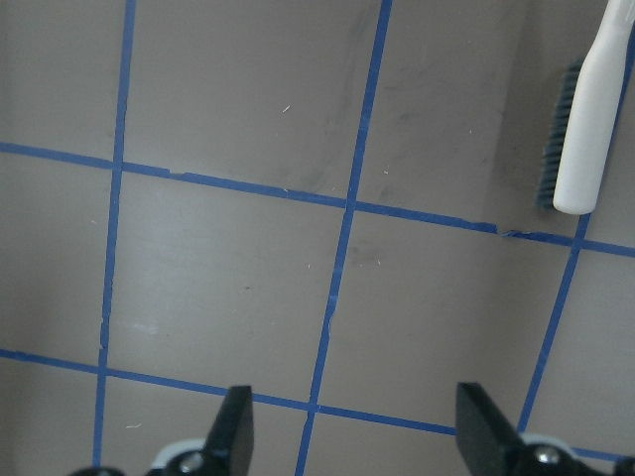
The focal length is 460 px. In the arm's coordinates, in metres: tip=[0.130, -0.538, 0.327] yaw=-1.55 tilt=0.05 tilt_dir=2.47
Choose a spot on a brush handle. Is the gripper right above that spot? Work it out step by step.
Brush handle: at (598, 88)
Going straight down, the gripper lands at: (343, 249)
Gap right in the picture ≈ 0.214 m
Gap up in the picture ≈ 0.144 m
Picture right, in the arm's axes = (cos(yaw), sin(yaw)) = (cos(-1.55), sin(-1.55)) = (0.021, -1.000)
Picture up, in the arm's axes = (-sin(yaw), cos(yaw)) = (1.000, 0.021)
Move = gap right × picture right + gap up × picture up = 0.214 × (0.021, -1.000) + 0.144 × (1.000, 0.021) = (0.148, -0.211) m
New position = tip + move = (0.130, -0.538) + (0.148, -0.211) = (0.278, -0.749) m
Distance to move = √(0.148² + (-0.211)²) = 0.258 m
Lined up (within 0.02 m)? 0.258 ≥ 0.02, so no
